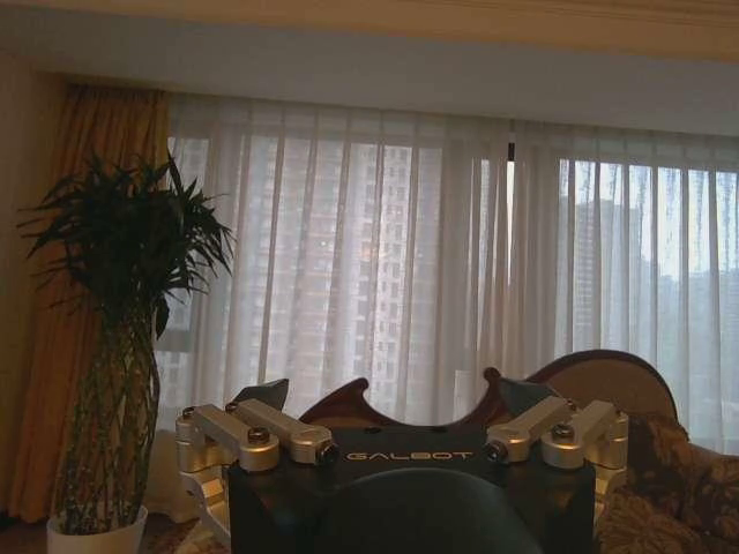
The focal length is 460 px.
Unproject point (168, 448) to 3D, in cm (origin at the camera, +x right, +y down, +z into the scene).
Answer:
(-104.2, 85.1, 232.0)

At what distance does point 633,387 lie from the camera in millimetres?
1883

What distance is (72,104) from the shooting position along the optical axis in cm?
241.5

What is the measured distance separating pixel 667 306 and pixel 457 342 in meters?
1.25

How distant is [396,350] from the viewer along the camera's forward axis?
2.52 metres

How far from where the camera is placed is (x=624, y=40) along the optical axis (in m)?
1.75

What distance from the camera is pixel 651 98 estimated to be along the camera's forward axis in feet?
6.92

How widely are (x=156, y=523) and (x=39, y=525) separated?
21.54 inches

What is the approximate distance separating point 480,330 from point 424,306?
0.35m

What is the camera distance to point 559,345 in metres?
2.57

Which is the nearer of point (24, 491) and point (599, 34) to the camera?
point (599, 34)

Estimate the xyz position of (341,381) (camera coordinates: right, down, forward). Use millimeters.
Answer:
(-164, 542, 2496)

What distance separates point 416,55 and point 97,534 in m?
2.17

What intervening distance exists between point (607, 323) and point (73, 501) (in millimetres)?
2684

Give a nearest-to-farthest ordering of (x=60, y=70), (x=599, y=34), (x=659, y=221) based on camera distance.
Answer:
(x=599, y=34) → (x=60, y=70) → (x=659, y=221)

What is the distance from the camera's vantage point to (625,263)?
2.65m

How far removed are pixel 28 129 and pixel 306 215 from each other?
1398 millimetres

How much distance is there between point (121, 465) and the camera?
1671 millimetres

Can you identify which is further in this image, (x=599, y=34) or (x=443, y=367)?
(x=443, y=367)

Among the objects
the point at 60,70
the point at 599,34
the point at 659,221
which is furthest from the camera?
the point at 659,221

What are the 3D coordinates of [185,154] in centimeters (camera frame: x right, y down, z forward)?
(-106.2, -73.6, 258.9)

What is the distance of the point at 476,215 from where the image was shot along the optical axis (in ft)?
8.61

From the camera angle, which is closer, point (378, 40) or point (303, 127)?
point (378, 40)
